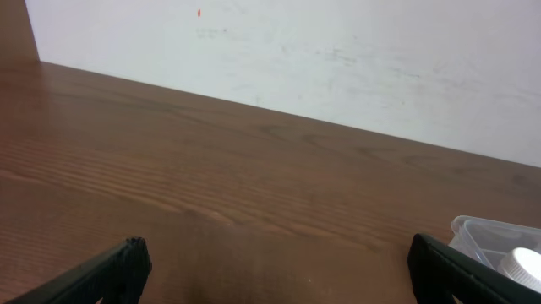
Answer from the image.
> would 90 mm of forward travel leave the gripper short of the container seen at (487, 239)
yes
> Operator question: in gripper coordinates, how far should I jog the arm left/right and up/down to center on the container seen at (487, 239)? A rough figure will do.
right by 0.20 m, down by 0.11 m
